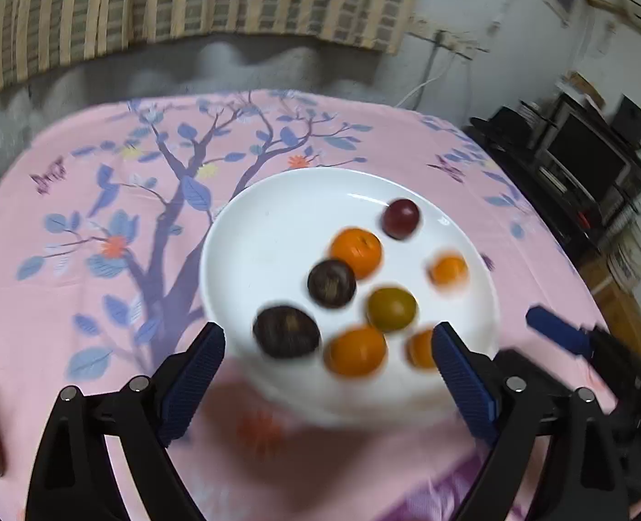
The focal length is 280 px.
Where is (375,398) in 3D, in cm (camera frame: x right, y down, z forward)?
(3.8, 9.7, 17.9)

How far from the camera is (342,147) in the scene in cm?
38.1

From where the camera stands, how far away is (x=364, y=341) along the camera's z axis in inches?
6.60

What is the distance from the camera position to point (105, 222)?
0.716 feet

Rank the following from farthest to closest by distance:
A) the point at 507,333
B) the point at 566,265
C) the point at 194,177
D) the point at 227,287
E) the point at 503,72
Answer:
1. the point at 503,72
2. the point at 566,265
3. the point at 194,177
4. the point at 507,333
5. the point at 227,287

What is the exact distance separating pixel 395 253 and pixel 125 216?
275 millimetres

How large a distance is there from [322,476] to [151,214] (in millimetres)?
264

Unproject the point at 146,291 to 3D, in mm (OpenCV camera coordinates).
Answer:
(-140, 26, 194)

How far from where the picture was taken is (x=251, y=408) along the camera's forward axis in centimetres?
16.3

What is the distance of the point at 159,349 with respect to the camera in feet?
0.561

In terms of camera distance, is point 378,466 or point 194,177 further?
point 194,177

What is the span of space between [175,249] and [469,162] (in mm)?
502

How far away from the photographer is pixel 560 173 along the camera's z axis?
0.974 meters

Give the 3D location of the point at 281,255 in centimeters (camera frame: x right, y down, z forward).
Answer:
(-3.4, -0.4, 24.1)

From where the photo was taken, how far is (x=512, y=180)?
2.950 ft

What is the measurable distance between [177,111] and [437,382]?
485 mm

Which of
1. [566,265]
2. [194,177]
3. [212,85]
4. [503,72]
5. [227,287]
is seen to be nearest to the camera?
[227,287]

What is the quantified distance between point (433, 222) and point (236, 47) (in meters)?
0.799

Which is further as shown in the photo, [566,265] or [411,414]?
[566,265]

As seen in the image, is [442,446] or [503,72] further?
[503,72]

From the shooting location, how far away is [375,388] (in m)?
0.184

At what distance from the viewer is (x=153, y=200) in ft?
0.810

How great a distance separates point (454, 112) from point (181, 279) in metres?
1.264
